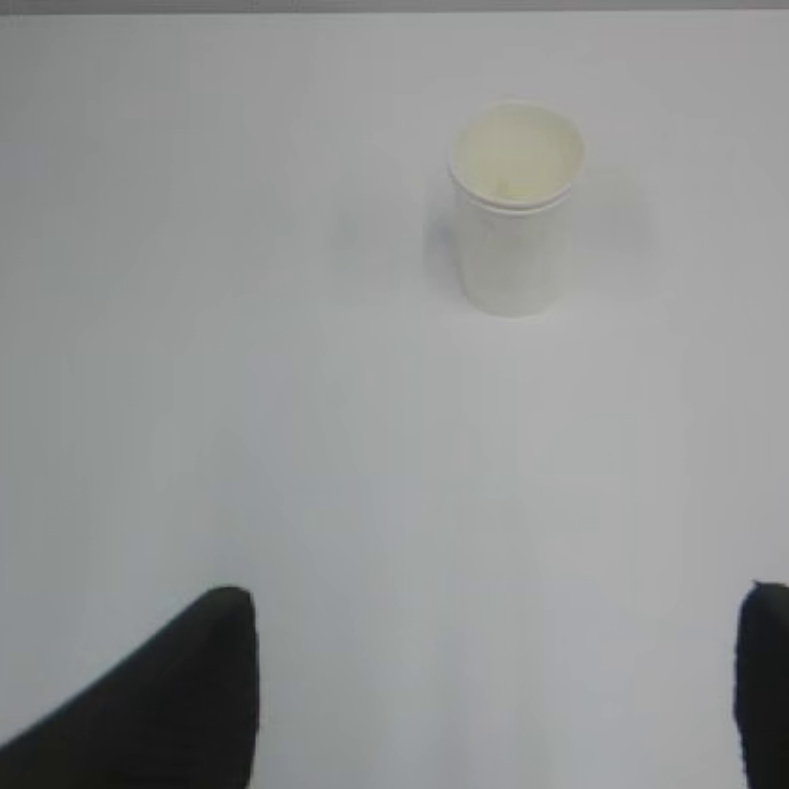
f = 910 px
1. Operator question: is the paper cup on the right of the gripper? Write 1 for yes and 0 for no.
1
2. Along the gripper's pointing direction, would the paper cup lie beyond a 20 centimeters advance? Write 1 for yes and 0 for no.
1
